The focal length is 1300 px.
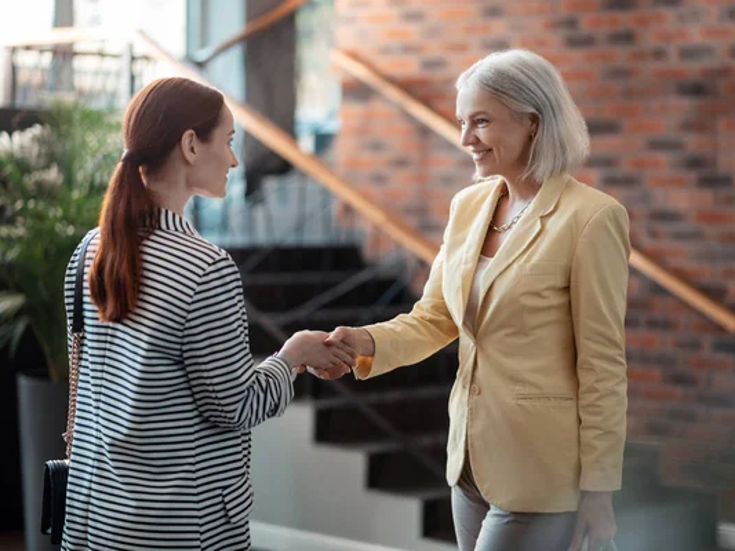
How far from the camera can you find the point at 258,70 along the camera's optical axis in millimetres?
8229

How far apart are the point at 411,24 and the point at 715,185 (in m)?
1.84

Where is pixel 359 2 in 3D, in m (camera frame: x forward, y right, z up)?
(6.61, -0.04, 1.40)

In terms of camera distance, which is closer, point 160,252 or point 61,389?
point 160,252

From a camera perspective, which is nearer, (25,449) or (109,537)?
(109,537)

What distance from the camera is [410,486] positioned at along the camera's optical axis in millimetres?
5061

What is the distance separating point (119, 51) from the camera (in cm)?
715

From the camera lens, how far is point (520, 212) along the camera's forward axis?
2508 mm

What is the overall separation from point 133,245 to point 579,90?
12.5 feet

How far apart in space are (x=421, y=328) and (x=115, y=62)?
6.07 meters

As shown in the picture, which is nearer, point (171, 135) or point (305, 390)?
point (171, 135)

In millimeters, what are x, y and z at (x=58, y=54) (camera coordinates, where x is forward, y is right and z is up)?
(7650, -1818, 1303)

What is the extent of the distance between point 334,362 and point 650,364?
3123mm

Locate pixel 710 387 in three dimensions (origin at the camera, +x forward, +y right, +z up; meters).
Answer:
(5.33, 1.42, -0.46)

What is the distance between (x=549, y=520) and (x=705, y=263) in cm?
312

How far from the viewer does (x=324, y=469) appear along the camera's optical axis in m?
5.12

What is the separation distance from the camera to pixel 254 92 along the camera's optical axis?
8.25 m

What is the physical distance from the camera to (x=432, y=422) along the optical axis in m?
5.58

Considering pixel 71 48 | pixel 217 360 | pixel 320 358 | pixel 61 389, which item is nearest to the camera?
pixel 217 360

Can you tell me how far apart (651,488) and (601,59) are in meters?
1.87

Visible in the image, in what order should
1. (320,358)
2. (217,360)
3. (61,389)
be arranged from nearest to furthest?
(217,360)
(320,358)
(61,389)

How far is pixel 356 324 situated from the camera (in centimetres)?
598

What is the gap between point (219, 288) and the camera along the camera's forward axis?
2189 mm
